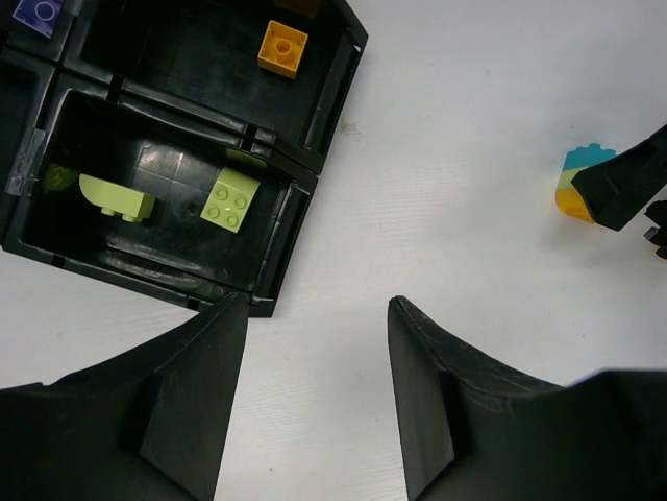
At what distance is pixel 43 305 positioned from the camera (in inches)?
13.04

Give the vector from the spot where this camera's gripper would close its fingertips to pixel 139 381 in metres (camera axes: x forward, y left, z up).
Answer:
(-0.079, 0.028, -0.005)

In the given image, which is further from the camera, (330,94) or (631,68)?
(631,68)

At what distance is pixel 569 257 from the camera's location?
391 mm

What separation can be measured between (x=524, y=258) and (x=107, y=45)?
15.09 inches

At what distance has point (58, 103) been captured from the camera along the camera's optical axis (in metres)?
0.25

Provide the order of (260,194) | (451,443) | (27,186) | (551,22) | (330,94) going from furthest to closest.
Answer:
(551,22) → (260,194) → (330,94) → (27,186) → (451,443)

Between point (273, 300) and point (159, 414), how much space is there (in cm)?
24.7

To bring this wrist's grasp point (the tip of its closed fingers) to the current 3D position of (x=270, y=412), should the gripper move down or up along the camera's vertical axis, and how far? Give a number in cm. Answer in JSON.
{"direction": "down", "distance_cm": 12.2}

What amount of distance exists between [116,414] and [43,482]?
12 millimetres

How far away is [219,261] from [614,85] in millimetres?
406

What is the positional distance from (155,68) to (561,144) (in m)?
0.37

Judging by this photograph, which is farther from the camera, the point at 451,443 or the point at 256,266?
the point at 256,266

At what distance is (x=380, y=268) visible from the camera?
367mm

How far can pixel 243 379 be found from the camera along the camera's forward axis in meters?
0.36

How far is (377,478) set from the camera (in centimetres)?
37.8

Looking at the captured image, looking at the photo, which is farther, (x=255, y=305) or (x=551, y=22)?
(x=551, y=22)

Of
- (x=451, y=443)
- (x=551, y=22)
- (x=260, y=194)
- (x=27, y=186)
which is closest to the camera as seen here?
(x=451, y=443)

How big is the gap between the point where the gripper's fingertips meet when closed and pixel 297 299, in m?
0.21

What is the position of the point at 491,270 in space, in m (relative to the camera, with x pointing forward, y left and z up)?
(0.381, -0.152, -0.013)

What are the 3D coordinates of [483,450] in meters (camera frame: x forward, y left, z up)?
(0.059, -0.022, -0.028)

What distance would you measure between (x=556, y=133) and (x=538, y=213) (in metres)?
0.08

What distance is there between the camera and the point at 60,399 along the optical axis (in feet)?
0.16

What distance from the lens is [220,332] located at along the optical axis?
11.5 cm

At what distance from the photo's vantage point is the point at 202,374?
100mm

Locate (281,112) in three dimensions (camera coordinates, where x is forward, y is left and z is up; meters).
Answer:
(0.346, 0.040, 0.123)

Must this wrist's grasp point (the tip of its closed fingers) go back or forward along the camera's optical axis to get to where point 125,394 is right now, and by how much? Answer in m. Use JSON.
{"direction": "back", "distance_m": 0.086}
